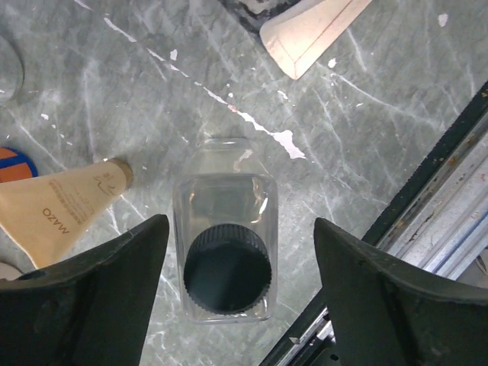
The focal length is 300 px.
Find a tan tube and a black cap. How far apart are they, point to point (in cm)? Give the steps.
Tan tube: pixel (48, 210), depth: about 16.9 cm
Black cap: pixel (227, 266), depth: about 10.5 cm
Gap across the image: about 10.7 cm
Depth gap = 16.9 - 10.5 = 6.4 cm
Total distance = sqrt(gap across the image^2 + depth gap^2) = sqrt(10.7^2 + 6.4^2) = 12.5 cm
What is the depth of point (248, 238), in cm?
10.8
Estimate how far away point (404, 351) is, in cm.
6.5
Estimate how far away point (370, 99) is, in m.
0.280
